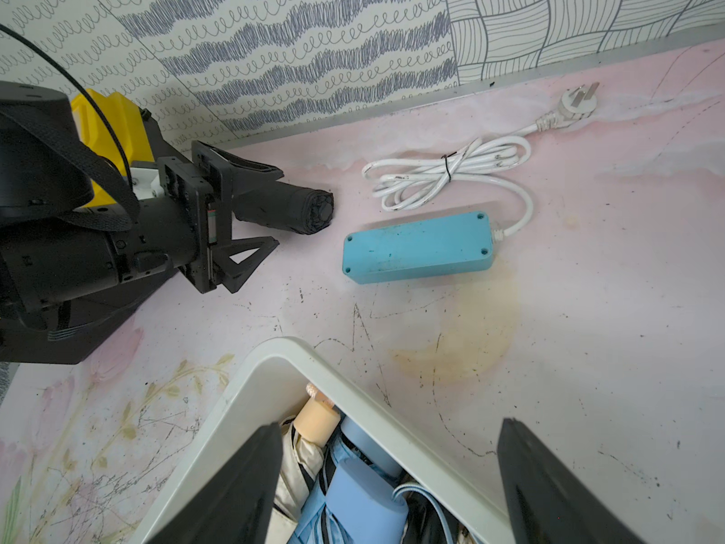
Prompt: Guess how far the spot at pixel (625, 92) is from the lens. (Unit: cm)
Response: 30.1 cm

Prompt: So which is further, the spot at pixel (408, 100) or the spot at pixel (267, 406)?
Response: the spot at pixel (408, 100)

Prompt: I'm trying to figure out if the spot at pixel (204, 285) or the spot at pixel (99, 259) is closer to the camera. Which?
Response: the spot at pixel (99, 259)

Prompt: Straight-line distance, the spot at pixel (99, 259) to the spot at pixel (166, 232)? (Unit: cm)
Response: 4.4 cm

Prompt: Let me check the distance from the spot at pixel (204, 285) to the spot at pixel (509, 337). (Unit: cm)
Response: 28.9 cm

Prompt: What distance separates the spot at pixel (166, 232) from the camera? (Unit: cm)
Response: 25.3 cm

